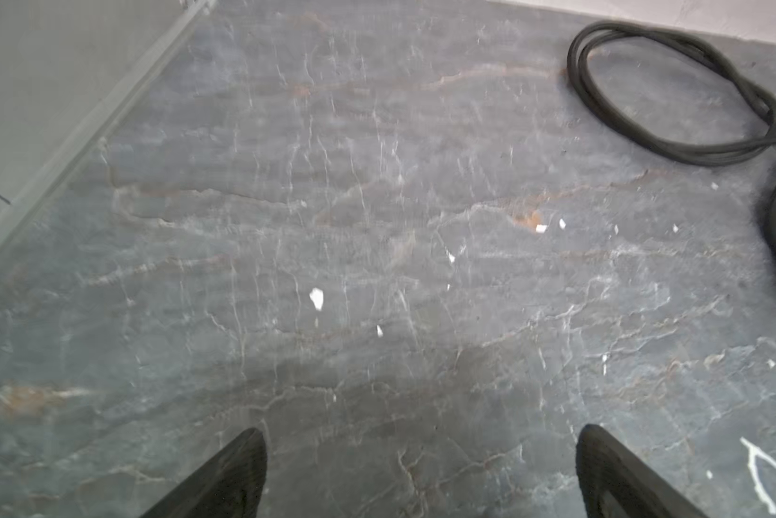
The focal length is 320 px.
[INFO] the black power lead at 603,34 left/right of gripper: Right
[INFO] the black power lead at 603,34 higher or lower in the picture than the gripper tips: Higher
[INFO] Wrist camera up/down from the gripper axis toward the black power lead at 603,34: Up
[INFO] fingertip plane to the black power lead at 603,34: 28 centimeters
